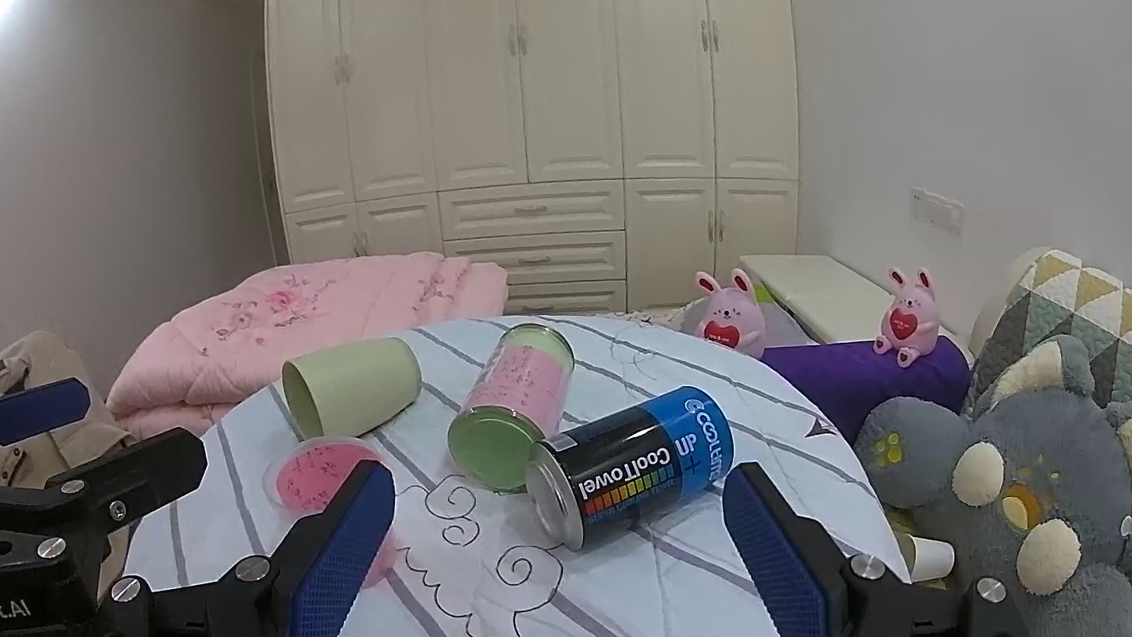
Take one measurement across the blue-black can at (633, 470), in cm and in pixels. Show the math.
Real size ≈ 5.8 cm
Edge pixels: (608, 416), (652, 511)
Apparent size = √((652 - 608)² + (511 - 416)²) = 105 px
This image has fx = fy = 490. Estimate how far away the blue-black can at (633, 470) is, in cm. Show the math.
Distance from the camera = focal length × real size / apparent size = 490 × 5.8 / 105 = 27.1 cm
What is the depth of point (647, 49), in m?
1.733
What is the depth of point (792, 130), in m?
1.832
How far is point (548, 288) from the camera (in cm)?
215.1
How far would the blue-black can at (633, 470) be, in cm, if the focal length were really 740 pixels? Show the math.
Distance from the camera = focal length × real size / apparent size = 740 × 5.8 / 105 = 40.9 cm
